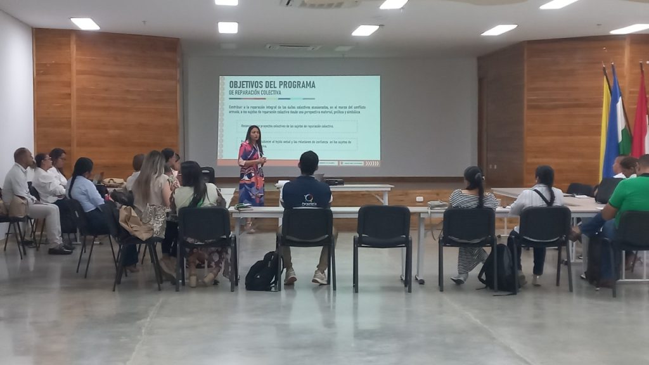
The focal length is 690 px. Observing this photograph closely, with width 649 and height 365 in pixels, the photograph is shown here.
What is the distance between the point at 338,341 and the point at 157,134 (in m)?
7.80

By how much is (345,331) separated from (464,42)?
881 cm

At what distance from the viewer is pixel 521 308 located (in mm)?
5457

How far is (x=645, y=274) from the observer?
6.52 metres

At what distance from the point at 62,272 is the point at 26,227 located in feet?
8.39

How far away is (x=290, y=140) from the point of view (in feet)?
43.3

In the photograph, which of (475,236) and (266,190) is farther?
(266,190)

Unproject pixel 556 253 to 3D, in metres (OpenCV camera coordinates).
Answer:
(2.84, 0.87, 8.41)

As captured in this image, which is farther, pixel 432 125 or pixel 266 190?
pixel 432 125

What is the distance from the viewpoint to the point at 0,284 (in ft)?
20.9

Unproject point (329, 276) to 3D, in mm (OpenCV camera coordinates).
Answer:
(44, 863, 6301)

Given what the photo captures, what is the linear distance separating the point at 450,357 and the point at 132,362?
190cm

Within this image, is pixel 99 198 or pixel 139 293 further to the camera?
pixel 99 198

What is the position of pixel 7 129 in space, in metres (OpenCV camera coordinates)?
(-4.40, -0.73, 9.52)

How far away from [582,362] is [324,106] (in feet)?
31.2

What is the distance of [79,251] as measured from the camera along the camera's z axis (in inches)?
330

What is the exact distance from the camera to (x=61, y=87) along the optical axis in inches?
424

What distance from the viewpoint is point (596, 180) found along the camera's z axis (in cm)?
1193

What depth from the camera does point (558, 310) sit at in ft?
17.7

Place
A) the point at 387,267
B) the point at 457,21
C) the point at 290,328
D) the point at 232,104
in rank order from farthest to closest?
the point at 232,104 → the point at 457,21 → the point at 387,267 → the point at 290,328

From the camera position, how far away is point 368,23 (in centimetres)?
1041

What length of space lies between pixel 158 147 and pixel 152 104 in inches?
28.5

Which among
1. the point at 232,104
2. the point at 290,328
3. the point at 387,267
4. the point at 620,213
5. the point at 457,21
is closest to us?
the point at 290,328
